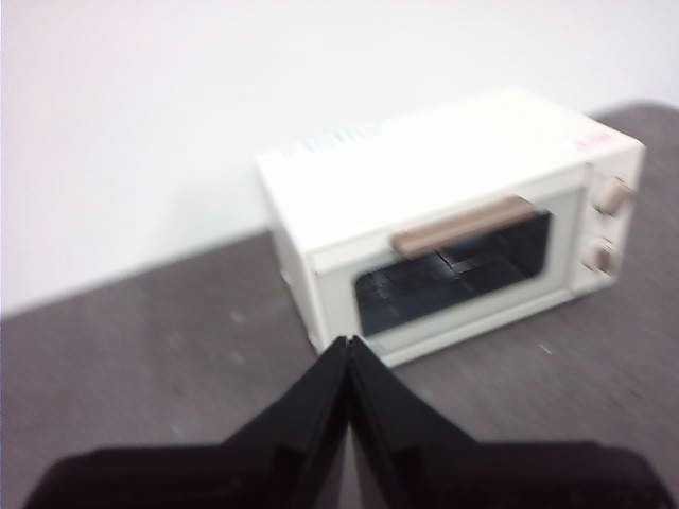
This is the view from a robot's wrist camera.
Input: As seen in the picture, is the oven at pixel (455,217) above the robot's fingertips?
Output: Yes.
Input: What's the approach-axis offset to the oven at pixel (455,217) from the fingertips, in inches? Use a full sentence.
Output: Looking down the gripper's axis, the fingertips are behind the oven at pixel (455,217) by 12.7 inches.
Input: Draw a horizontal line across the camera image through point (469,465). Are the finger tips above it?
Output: Yes.
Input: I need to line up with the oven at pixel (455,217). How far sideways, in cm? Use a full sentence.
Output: Lining my fingers up with the oven at pixel (455,217) takes a sideways move of 9.8 centimetres to the right.
